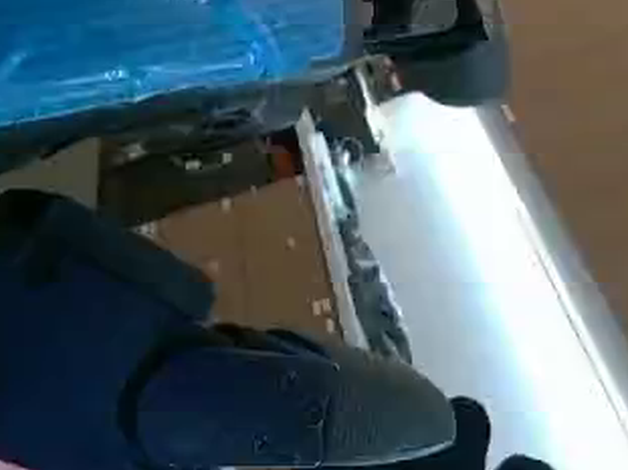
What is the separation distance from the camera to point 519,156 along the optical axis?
2.460 meters

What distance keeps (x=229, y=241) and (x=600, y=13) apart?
5.075 ft

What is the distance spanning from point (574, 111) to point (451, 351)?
858 mm

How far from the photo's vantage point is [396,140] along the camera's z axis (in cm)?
317.1

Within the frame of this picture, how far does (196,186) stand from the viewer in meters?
2.818

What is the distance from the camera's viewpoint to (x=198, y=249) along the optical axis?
2554 mm

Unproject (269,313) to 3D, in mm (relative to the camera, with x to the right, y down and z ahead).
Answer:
(-124, 224, 2288)

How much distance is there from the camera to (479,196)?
2.820m

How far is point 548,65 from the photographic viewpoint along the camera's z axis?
104.72 inches

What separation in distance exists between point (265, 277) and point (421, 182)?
0.854 m

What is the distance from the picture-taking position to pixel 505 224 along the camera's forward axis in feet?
8.825

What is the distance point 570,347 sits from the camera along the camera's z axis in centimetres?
228.3

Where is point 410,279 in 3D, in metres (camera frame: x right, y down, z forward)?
(0.326, 0.148, 2.642)

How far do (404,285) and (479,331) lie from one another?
0.326m

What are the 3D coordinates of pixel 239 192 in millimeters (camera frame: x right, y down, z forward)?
(-250, -145, 2720)

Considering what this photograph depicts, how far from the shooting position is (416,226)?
2.808 m
